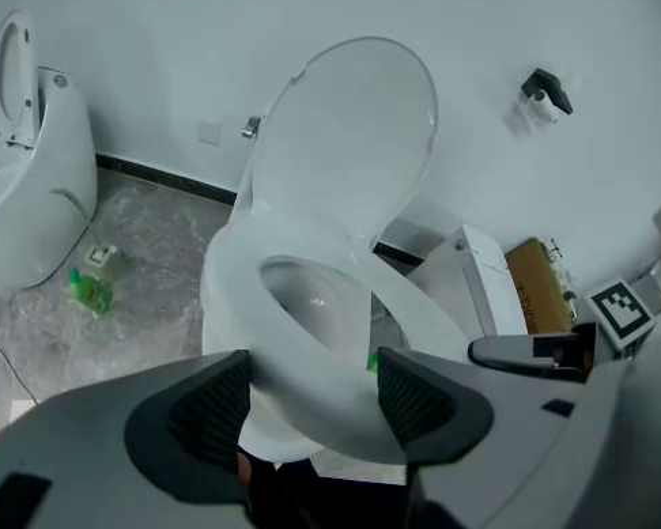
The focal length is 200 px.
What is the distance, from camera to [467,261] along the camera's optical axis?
709 mm

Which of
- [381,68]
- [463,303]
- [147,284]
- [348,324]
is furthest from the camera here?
[463,303]

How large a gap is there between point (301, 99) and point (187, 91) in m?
0.528

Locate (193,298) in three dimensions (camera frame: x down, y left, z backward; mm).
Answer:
(127, 477, -633)

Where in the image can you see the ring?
(237, 293)

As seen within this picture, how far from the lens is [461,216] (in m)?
0.902

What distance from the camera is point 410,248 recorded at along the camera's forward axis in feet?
3.701

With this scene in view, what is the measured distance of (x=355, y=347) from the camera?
17.27 inches

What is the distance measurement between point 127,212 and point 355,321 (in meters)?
0.987

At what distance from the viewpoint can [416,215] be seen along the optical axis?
91.3 cm

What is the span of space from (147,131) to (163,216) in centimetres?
36.6

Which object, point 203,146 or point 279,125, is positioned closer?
point 279,125

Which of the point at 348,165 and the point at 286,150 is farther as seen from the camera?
the point at 348,165

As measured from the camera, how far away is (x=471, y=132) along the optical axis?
1.851 ft

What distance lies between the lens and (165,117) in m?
0.504

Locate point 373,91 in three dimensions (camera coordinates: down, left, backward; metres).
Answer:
(-0.296, -0.080, -0.286)

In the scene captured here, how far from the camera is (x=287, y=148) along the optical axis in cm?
35.0

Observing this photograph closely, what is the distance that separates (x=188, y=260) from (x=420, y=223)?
1.037m
